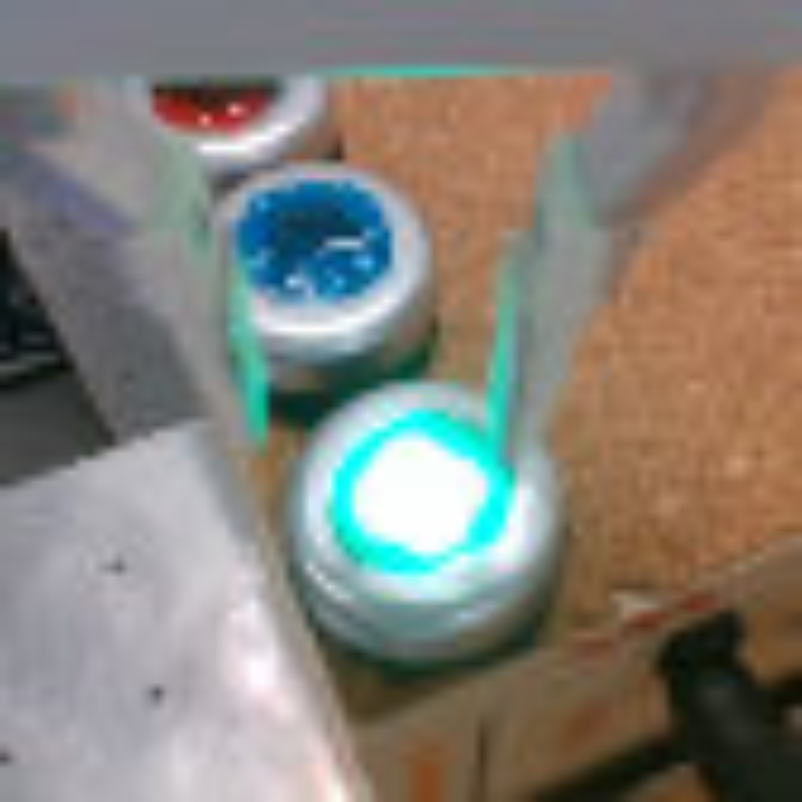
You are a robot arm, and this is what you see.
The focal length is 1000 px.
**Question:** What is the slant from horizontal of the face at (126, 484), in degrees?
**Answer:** Approximately 1°.

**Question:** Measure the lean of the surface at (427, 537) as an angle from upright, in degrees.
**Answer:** Approximately 81°.

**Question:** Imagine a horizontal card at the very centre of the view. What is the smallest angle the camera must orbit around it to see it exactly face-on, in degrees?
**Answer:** Approximately 32°.

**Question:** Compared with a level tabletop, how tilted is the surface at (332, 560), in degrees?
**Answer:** Approximately 25°.

